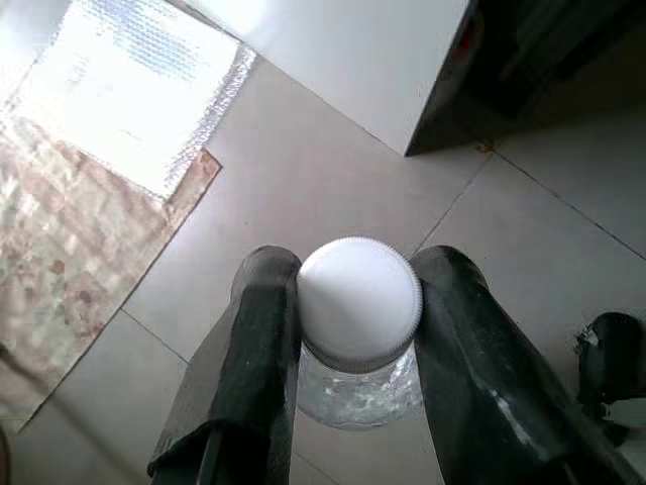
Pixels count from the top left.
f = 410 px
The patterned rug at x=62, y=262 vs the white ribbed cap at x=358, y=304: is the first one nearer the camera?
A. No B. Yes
A
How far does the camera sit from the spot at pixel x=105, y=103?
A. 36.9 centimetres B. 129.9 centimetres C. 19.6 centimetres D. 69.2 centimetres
D
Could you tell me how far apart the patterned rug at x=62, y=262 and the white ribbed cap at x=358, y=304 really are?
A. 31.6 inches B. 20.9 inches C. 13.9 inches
A
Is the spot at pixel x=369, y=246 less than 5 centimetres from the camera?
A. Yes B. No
B
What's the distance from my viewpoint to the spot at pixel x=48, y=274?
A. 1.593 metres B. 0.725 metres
B
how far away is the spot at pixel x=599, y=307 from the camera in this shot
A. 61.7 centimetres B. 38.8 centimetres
A
